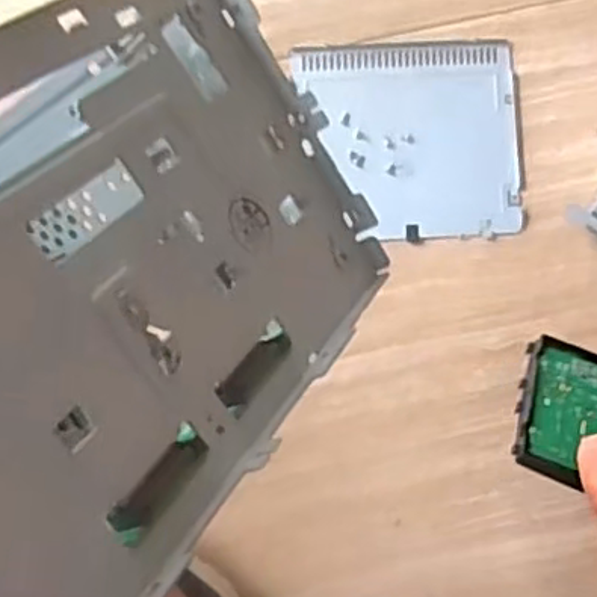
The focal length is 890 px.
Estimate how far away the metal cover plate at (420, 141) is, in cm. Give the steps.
Edge pixels: (292, 79), (517, 80)
Actual size ≈ 18.1 cm
Apparent size = √((517 - 292)² + (80 - 79)²) = 225 px
Distance from the camera = focal length · actual size / apparent size = 890 · 18.1 / 225 = 71.6 cm
